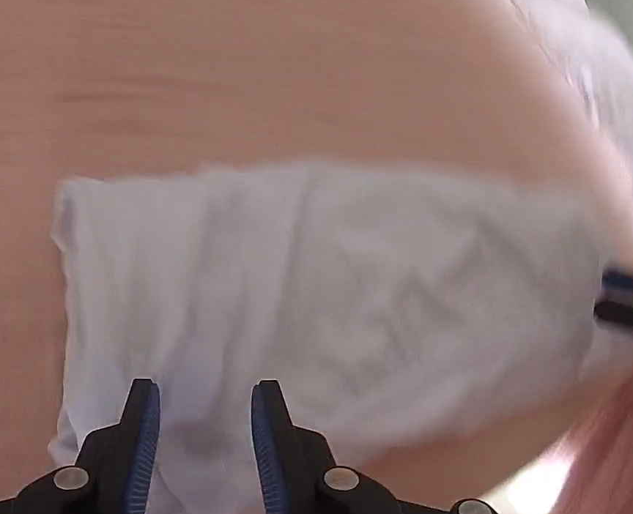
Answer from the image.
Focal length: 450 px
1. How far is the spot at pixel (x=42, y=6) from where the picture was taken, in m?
About 0.213 m.
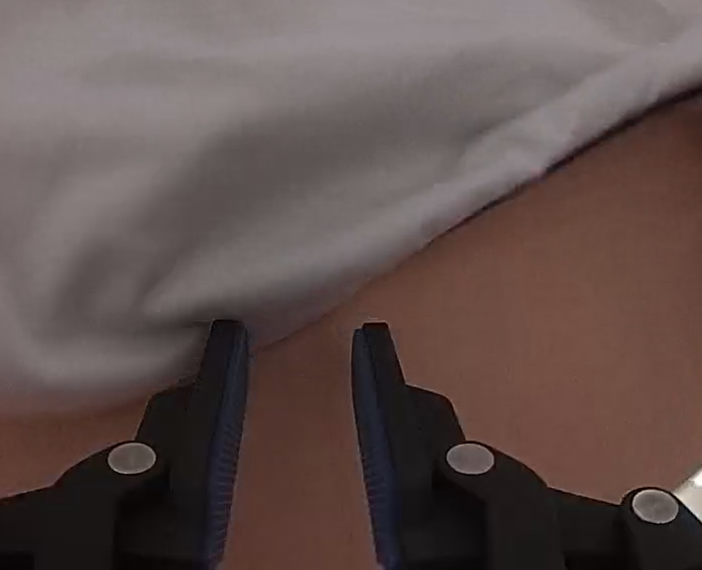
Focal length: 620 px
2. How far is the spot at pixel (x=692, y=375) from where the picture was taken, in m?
About 0.199 m.
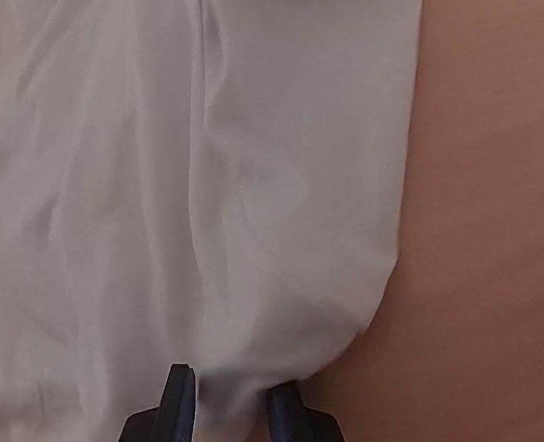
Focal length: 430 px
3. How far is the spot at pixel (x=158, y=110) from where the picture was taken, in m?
About 0.158 m.
